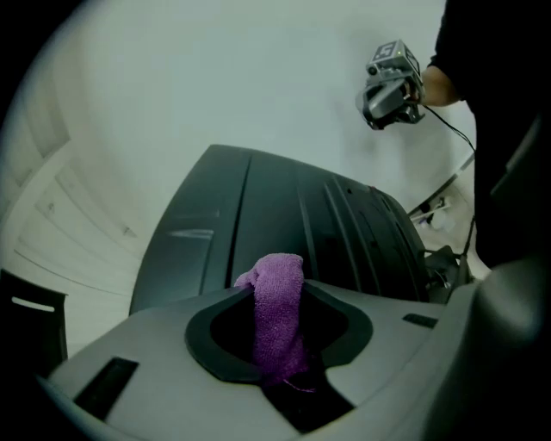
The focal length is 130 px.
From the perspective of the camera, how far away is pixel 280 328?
0.068 metres

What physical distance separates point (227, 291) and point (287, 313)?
0.131 feet

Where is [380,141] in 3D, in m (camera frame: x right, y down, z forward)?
(0.491, -0.366, 0.450)

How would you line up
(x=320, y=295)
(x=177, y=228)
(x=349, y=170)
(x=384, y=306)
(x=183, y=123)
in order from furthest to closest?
1. (x=349, y=170)
2. (x=183, y=123)
3. (x=177, y=228)
4. (x=320, y=295)
5. (x=384, y=306)

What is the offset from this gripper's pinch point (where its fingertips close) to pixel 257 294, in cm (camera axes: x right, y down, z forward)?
(-1.9, -0.6, -3.3)

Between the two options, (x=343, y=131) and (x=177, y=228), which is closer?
(x=177, y=228)

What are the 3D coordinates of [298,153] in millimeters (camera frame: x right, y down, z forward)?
(98, -285, 515)

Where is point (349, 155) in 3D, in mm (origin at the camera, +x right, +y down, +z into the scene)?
(342, -301, 519)

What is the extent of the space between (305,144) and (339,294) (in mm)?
553

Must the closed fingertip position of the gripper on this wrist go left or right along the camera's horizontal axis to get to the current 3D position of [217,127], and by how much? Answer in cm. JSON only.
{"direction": "left", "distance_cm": 22.0}

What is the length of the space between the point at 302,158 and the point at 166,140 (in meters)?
0.583

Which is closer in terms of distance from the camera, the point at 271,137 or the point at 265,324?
the point at 265,324

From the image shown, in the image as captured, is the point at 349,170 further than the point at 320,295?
Yes

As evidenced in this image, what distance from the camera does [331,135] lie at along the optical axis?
17.69 inches

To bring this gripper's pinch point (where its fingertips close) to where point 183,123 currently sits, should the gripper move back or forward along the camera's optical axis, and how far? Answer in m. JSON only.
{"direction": "forward", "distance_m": 0.244}

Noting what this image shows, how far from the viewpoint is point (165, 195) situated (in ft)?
2.029

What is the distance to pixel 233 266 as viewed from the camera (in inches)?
4.91

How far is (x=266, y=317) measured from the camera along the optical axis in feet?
0.237

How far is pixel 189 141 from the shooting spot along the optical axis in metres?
0.415

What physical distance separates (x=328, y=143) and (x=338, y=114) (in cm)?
12.5

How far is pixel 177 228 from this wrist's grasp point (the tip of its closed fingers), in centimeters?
13.6

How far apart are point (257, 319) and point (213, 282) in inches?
2.75

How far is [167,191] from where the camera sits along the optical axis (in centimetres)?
59.5

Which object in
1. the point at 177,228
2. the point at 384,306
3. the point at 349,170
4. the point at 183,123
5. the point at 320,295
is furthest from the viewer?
the point at 349,170

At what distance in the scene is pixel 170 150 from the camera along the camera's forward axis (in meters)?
0.423

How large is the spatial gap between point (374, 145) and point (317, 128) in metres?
0.304

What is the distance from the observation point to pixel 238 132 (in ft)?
1.383
